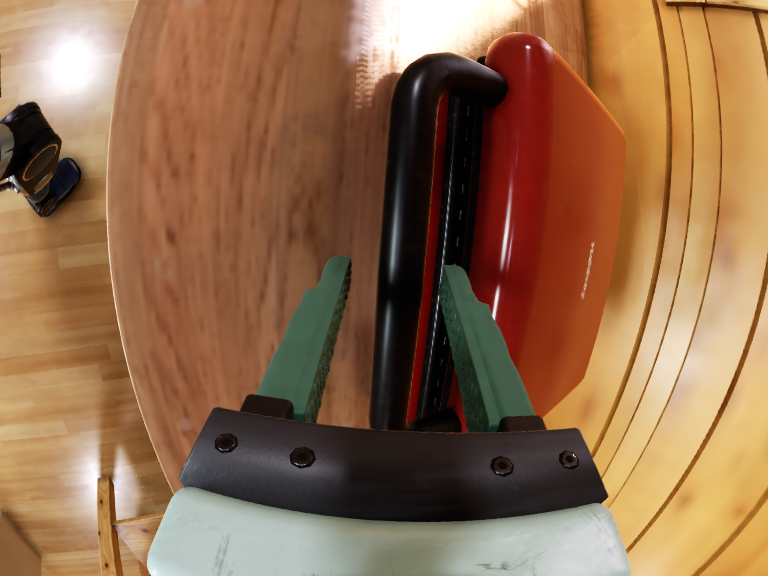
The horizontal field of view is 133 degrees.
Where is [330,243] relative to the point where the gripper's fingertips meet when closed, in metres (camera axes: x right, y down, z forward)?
(-0.043, -0.024, 0.056)

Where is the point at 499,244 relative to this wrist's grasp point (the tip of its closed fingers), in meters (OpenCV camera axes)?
(0.056, -0.017, 0.001)

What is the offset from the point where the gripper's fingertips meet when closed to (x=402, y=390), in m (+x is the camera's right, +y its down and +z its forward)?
(0.003, 0.058, -0.007)

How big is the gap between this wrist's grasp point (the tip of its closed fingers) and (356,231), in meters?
0.079

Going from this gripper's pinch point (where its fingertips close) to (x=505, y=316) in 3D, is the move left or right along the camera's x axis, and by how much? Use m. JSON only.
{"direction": "right", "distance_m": 0.061}

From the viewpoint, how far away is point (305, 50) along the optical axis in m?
0.172

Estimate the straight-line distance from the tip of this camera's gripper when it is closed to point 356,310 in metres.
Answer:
0.092

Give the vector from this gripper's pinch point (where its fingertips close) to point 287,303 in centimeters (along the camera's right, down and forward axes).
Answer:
(-7.1, 1.7, 4.7)

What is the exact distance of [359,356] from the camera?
0.873 ft

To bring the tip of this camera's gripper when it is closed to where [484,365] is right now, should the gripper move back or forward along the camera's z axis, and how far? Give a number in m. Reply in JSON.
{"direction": "back", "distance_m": 0.072}

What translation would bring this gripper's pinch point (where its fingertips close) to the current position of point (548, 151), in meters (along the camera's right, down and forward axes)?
(0.082, -0.066, -0.016)

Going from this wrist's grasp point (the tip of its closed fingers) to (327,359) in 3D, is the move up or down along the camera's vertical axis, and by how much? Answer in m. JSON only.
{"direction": "down", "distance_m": 0.030}

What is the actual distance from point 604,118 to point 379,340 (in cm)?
24.4

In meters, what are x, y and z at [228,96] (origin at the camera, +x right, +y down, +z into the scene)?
(-0.090, -0.110, 0.155)

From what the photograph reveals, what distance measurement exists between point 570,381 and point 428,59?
298mm

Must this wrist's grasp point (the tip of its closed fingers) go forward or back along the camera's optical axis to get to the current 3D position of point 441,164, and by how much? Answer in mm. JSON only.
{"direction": "forward", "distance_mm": 38}

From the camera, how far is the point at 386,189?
14.0 centimetres

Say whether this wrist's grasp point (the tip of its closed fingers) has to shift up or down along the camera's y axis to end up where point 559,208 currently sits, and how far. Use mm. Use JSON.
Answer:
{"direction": "up", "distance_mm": 40}

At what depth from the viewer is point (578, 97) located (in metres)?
0.164

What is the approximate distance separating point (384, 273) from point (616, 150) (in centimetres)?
25.5
